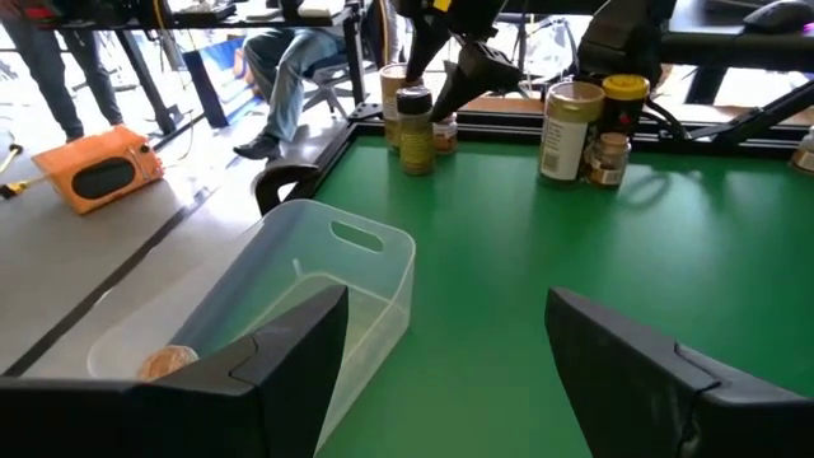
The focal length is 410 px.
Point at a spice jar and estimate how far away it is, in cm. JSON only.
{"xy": [413, 97], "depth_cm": 47.8}
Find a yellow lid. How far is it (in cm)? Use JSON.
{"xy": [626, 87], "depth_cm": 44.0}
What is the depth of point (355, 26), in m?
1.93
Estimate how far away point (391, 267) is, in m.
0.35
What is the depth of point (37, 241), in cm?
184.5
